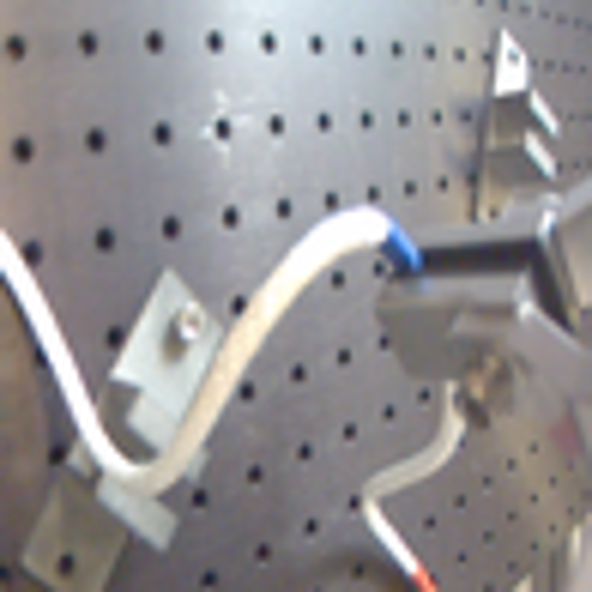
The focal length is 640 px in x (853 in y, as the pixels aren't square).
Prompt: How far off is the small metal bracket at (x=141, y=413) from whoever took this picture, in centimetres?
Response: 17.7 centimetres.

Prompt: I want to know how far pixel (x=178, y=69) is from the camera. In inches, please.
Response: 8.4 inches.

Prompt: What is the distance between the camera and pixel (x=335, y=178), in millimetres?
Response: 260 millimetres.

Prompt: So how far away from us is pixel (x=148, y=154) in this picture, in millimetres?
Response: 208 millimetres.

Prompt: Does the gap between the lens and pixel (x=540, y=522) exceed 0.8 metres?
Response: No.

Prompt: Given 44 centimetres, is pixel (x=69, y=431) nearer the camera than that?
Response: Yes.

